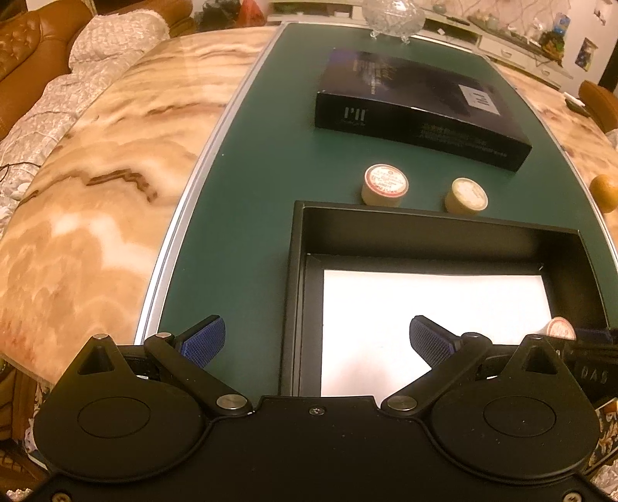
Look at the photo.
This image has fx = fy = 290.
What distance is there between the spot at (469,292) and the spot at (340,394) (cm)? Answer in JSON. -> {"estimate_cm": 13.3}
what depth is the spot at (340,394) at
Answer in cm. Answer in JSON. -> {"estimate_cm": 17.3}
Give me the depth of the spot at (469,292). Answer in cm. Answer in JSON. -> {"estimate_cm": 21.4}
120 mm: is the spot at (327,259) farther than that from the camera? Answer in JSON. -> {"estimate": true}
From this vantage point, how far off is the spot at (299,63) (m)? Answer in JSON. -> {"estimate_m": 0.416}
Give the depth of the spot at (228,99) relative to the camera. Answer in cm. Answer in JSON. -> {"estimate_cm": 37.1}
